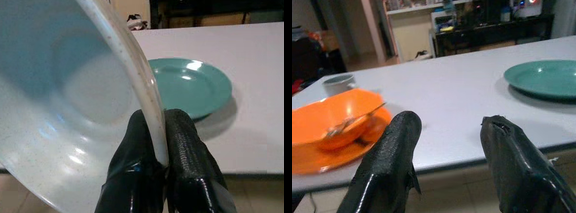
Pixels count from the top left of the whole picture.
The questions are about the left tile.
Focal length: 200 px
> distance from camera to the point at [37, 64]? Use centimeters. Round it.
14 cm, roughly.
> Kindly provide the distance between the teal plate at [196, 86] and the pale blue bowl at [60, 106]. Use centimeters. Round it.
About 27 cm, straight-line.
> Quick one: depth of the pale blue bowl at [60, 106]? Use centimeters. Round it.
The depth is 16 cm.
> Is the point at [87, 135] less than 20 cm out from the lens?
Yes.
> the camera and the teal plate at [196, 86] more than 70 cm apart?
No.
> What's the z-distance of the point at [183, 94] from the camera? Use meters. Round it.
Roughly 0.35 m.
